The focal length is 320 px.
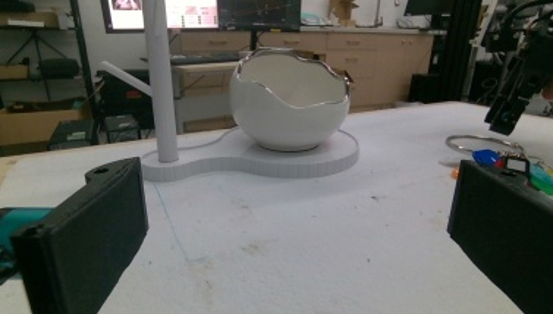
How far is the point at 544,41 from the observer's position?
1.159ft

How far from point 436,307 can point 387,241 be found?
59mm

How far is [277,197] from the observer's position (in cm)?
28.7

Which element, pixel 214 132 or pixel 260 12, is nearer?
pixel 214 132

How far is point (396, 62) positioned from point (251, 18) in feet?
6.548

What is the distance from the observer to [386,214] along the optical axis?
262 mm

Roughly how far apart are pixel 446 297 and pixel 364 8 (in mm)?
3454

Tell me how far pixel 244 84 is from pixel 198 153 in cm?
9.1

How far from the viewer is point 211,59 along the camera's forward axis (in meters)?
1.602

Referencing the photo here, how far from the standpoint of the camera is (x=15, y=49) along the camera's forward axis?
247.7cm

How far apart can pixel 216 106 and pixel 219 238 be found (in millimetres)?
1844

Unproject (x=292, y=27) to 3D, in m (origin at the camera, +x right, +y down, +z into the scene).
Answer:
(0.099, -0.812, 1.984)

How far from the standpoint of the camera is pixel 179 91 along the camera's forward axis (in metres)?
1.783

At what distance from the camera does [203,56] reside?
1655mm

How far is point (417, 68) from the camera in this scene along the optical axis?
11.330ft

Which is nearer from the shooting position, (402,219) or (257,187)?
(402,219)

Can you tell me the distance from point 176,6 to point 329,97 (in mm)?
1496

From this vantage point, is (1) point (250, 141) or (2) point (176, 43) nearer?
(1) point (250, 141)

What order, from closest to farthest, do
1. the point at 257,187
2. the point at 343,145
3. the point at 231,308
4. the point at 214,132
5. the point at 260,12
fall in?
1. the point at 231,308
2. the point at 257,187
3. the point at 343,145
4. the point at 214,132
5. the point at 260,12

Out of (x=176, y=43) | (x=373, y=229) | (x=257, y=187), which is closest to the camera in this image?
(x=373, y=229)

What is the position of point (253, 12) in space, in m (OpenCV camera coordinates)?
(-0.140, -0.854, 1.864)

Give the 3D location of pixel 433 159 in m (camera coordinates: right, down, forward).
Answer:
(0.185, 0.003, 0.381)

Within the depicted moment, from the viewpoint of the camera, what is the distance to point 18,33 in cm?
244.8
